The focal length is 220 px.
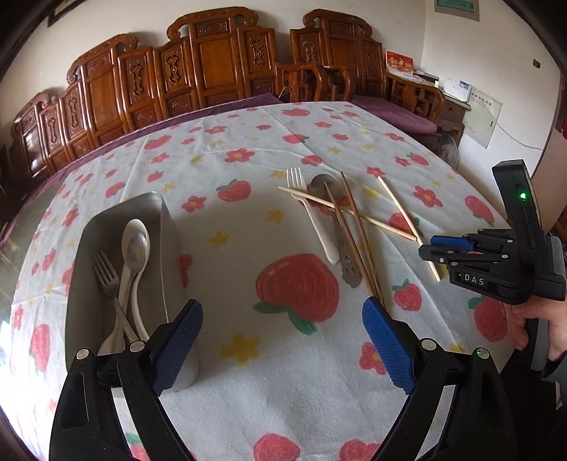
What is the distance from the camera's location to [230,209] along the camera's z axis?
27.5 cm

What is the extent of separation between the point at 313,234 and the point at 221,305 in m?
0.126

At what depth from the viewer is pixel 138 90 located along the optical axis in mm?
790

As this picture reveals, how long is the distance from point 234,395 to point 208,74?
1339 millimetres

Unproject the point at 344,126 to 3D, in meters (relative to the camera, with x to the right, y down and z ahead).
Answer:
(0.153, -0.286, 0.472)

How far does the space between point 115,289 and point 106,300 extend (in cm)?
1.9

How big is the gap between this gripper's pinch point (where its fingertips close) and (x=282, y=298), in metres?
0.069

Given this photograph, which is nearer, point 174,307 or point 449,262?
point 174,307

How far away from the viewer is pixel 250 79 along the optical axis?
0.981 m

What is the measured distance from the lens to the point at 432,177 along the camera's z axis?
1.110 feet

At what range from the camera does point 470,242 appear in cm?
17.5

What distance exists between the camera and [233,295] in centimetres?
19.8

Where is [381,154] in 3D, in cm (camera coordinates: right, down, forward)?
(19.5, -17.1, 37.7)

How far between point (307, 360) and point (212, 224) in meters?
0.188

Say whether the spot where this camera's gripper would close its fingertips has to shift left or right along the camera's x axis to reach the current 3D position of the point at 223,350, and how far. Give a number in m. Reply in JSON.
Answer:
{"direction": "left", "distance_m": 0.051}

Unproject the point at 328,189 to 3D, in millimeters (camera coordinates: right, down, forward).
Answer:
(60, -69, 280)

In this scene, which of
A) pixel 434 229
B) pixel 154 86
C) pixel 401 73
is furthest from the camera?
pixel 401 73

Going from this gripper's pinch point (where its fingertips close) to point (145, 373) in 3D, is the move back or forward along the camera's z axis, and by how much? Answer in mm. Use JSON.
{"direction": "back", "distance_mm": 74}

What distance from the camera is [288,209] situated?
0.895 feet

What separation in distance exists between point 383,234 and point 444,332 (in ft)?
0.449

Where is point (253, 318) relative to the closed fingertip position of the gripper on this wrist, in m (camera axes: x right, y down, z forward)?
(-0.026, 0.033, 0.054)

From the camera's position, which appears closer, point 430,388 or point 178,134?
point 430,388

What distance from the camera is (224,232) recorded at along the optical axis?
25.0 cm

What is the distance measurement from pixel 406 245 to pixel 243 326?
20.4 cm

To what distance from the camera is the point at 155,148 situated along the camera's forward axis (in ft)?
1.401

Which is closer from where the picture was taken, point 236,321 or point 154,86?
point 236,321

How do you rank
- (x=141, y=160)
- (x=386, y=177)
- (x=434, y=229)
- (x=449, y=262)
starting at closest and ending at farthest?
(x=449, y=262), (x=434, y=229), (x=386, y=177), (x=141, y=160)
